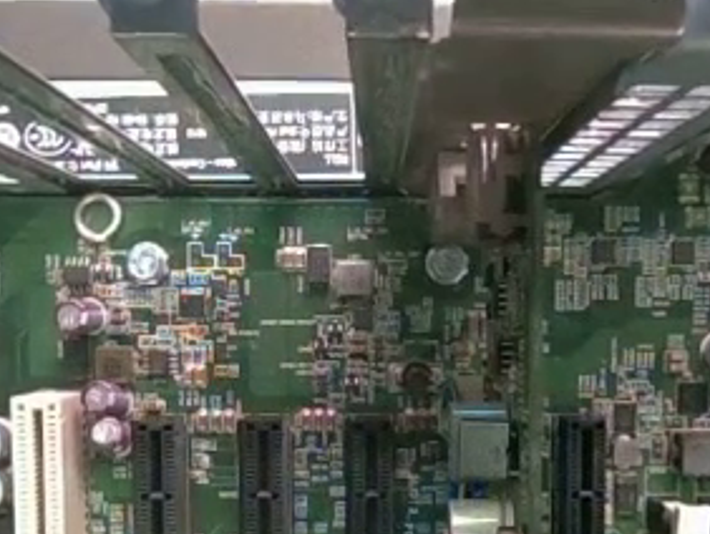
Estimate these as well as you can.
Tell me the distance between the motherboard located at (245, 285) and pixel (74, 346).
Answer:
0.036 metres.
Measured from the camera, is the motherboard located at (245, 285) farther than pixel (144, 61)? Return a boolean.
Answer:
True
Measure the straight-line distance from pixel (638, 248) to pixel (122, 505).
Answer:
0.114 metres.
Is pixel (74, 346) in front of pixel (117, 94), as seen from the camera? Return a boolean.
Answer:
False
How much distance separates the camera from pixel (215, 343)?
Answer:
0.197 metres.
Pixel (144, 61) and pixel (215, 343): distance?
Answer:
0.102 metres.
